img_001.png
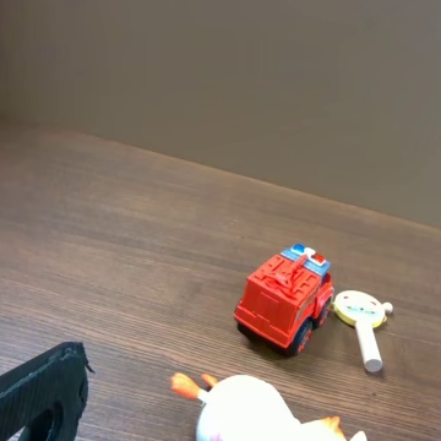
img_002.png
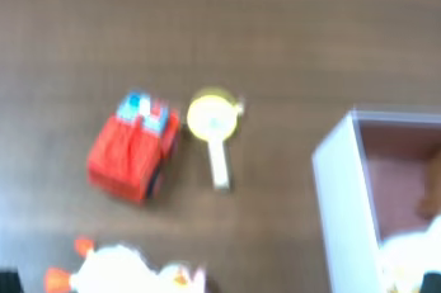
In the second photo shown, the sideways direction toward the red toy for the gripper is left.
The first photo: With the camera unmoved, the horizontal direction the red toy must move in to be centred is left.
